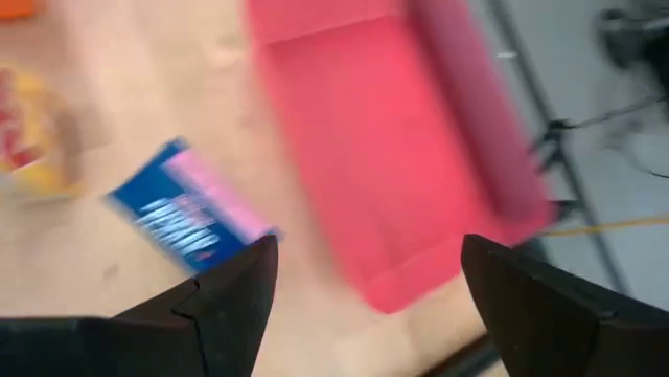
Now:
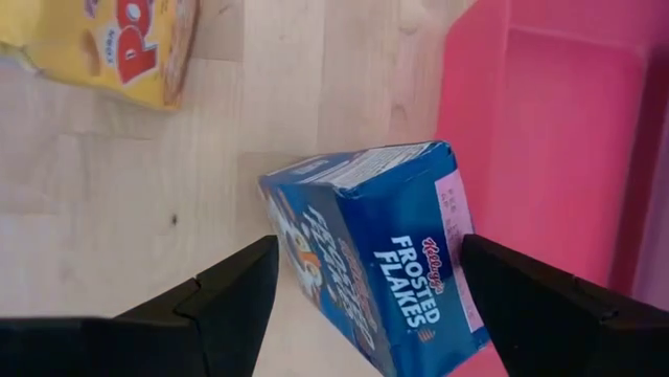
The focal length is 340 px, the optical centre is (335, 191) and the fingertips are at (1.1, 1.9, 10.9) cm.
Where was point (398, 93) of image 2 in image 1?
[238, 117]
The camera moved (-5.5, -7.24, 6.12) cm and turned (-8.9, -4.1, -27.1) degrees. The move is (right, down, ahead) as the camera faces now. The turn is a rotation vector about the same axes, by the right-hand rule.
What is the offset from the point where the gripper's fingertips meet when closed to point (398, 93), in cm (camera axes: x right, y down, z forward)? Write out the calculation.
Same point in image 1: (238, 117)
Lens distortion: small
With the camera's turn undone = (238, 117) rotated by (8.9, 4.1, 27.1) degrees = (317, 30)
Parallax in x = 317 - 398 = -81 px
Pixels from centre = 317 - 335 = -18 px
Depth = (focal length * move right - pixels from centre * move ahead) / parallax = (340 * (-5.5) - (-18) * 6.12) / (-81) = (-1870 - (-110.16)) / (-81) = -1759.84 / (-81) = 21.7 cm
Right of the camera = (x - centre x) * depth / focal length = (398 - 335) * 21.7 / 340 = 4.0 cm
Down from the camera = (y - centre y) * depth / focal length = (93 - 191) * 21.7 / 340 = -6.3 cm
Offset = (right, down, depth) - fingertips = (4.0, -6.3, 21.7) - (1.1, 1.9, 10.9) = (2.9, -8.2, 10.8) cm
Between the fingers? no
